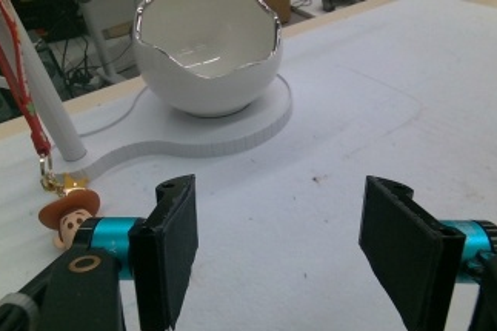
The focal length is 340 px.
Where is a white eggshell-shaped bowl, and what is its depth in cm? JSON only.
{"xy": [205, 53], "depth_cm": 35.1}
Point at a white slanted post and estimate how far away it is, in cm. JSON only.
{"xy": [45, 93], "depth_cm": 24.7}
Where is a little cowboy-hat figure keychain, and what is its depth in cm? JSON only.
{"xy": [70, 213], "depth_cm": 23.0}
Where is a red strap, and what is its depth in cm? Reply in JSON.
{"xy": [17, 85], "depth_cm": 21.9}
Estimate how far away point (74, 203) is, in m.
0.232
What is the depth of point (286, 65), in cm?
42.4
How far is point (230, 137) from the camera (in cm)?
30.0
